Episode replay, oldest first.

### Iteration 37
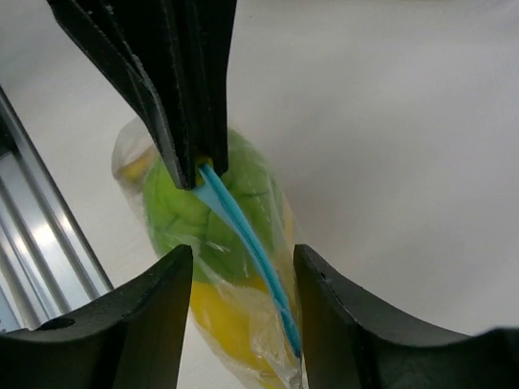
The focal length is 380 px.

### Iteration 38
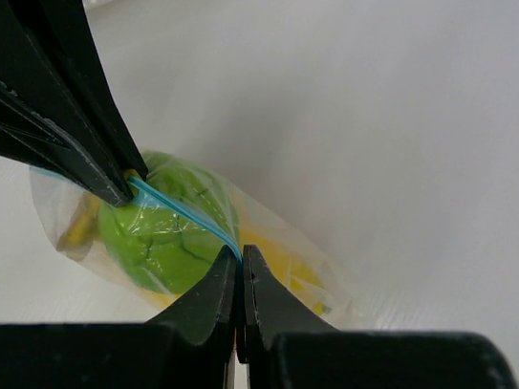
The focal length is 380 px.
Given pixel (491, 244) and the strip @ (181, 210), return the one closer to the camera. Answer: strip @ (181, 210)
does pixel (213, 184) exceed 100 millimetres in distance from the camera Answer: yes
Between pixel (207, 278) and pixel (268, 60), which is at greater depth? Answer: pixel (268, 60)
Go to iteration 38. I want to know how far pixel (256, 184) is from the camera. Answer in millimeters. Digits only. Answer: 323
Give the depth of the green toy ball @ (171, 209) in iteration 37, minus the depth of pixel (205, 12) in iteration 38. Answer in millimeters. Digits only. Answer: -220
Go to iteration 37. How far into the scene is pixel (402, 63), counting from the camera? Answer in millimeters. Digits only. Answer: 389
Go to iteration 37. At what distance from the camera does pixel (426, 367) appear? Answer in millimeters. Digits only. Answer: 46
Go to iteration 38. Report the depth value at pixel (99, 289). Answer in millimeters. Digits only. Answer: 316
